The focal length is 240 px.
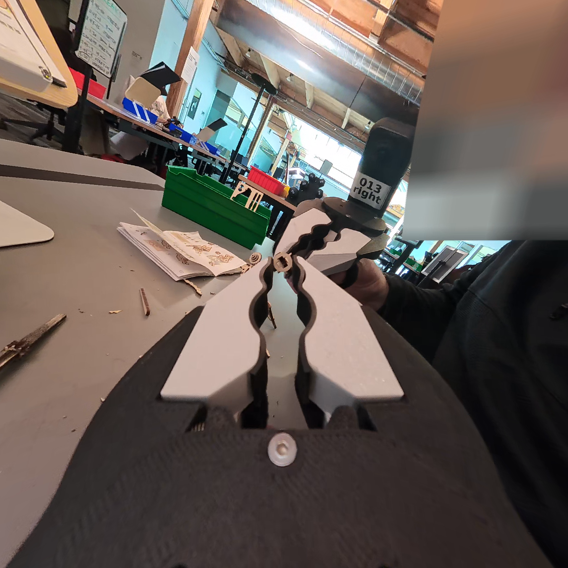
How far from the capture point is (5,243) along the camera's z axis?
0.861 feet

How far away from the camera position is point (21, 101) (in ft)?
11.572

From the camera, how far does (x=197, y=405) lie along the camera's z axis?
6.1 centimetres

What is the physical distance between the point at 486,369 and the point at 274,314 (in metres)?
0.295

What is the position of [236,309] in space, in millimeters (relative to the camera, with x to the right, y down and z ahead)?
(-18, 10, 92)

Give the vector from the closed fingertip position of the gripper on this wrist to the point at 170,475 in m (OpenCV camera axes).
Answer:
(-0.022, 0.052, -0.106)

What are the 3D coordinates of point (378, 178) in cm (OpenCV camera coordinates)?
(9.5, -10.6, 23.8)

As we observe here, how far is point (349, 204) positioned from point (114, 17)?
6.279 ft

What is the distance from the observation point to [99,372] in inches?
7.83

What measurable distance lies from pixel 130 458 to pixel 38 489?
15.0 cm

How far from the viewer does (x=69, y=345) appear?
0.206 m

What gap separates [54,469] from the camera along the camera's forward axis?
0.461 ft

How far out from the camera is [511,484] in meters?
0.175

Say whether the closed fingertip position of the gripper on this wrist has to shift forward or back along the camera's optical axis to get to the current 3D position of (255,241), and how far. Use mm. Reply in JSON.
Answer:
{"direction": "forward", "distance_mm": 515}

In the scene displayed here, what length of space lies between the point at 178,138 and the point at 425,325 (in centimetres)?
343.5

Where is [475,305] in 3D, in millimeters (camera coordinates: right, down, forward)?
(227, 25, 283)

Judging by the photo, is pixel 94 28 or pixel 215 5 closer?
pixel 94 28

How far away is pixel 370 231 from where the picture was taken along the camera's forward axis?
0.757ft

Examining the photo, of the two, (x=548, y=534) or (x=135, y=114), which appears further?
(x=135, y=114)

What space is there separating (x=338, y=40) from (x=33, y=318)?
171.04 inches

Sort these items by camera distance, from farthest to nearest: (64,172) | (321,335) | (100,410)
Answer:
(64,172) → (321,335) → (100,410)

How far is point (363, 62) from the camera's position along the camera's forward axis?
3144 mm

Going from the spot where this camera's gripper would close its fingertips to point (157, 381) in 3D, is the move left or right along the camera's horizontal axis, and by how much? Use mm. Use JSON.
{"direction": "left", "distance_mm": 35}

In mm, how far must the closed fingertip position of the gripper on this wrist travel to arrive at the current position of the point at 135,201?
572

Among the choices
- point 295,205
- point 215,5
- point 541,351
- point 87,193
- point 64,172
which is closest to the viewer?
point 541,351

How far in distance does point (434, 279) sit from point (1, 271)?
2.343 meters

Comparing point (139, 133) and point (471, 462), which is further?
point (139, 133)
